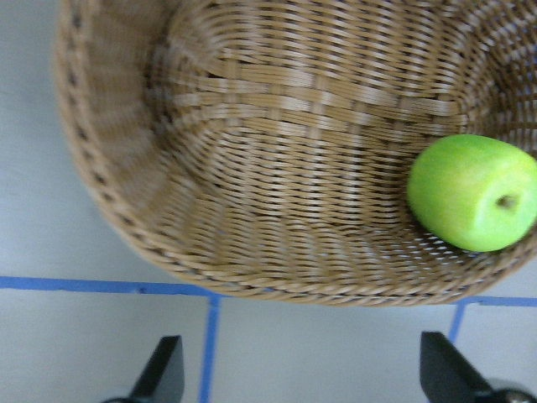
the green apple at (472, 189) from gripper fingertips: 16.8 centimeters
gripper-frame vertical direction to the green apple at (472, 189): up
